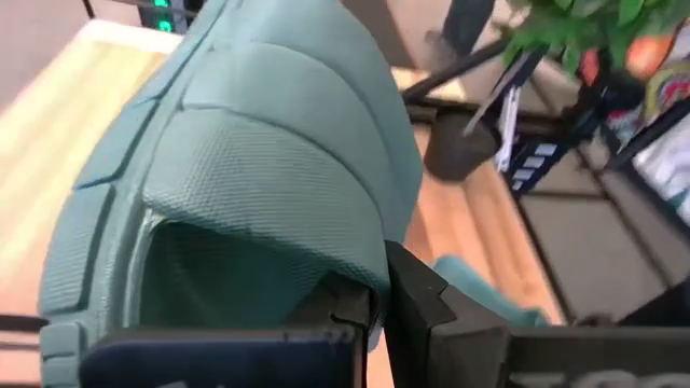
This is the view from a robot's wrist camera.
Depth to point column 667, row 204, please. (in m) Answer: 1.926 m
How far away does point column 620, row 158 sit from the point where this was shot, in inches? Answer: 84.3 in
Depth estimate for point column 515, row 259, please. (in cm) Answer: 55.2 cm
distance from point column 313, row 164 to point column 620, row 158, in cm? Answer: 267.7 cm
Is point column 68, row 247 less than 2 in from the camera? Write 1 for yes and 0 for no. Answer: 0
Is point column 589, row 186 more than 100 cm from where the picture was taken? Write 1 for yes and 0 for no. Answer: 1
